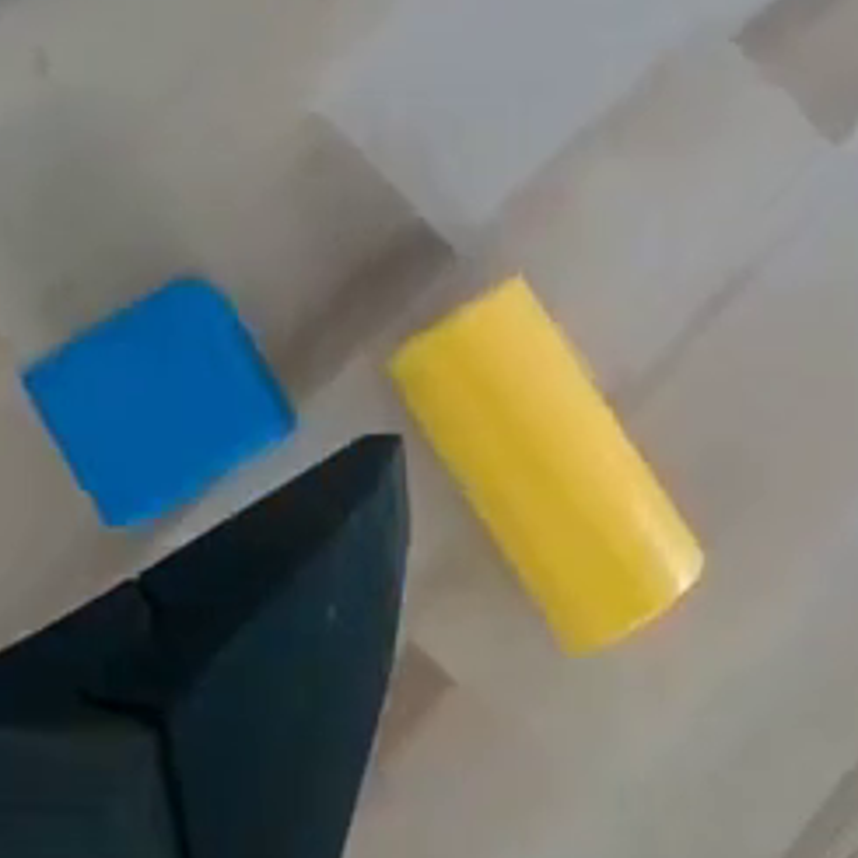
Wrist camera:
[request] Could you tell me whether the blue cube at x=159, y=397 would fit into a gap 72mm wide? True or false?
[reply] True
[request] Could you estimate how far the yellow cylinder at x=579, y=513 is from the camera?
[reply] 188mm
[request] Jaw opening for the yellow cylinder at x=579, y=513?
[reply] 28mm
